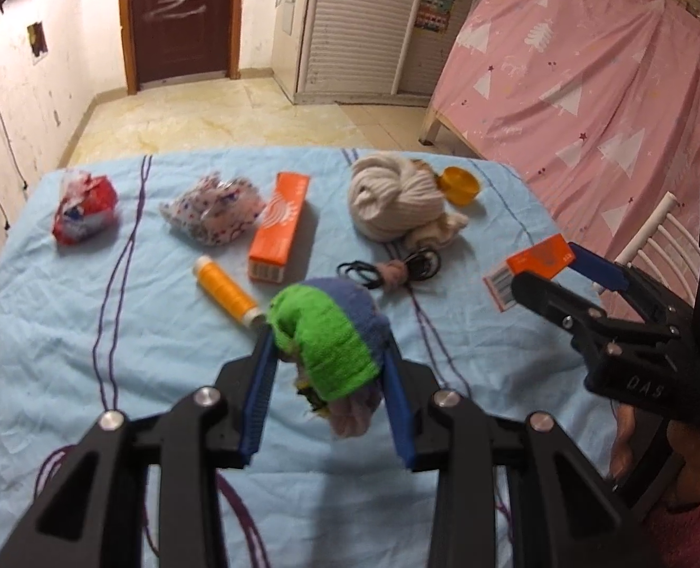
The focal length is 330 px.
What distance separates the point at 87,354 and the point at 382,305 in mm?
197

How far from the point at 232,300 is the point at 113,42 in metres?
2.58

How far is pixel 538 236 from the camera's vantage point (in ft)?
1.03

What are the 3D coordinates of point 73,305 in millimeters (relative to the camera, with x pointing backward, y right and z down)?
(-162, -186, 19)

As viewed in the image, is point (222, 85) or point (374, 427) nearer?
point (374, 427)

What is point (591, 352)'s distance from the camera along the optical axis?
104 mm

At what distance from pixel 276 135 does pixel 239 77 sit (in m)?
0.99

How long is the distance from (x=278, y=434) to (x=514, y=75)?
1.72 meters

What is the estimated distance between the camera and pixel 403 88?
214.8 cm

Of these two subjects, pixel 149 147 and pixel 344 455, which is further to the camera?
pixel 149 147

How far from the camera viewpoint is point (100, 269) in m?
0.18

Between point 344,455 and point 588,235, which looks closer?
point 344,455

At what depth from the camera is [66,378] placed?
13.4 centimetres

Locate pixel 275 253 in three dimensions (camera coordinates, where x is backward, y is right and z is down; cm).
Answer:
(-19.8, -4.6, -1.9)

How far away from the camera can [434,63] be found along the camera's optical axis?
6.677 feet

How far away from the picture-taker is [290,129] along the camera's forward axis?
1.71 metres

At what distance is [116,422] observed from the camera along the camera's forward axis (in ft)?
0.19

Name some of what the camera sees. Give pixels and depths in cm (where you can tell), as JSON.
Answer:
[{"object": "red wrapper", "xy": [84, 209], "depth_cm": 17.7}, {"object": "orange thread spool", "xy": [227, 291]}, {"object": "yellow cup", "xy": [461, 184], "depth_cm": 31.3}, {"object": "blue-clothed table", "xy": [57, 350], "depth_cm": 14.0}, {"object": "black cable", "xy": [389, 271]}, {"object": "dotted crumpled wrapper", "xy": [212, 209], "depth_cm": 20.6}]
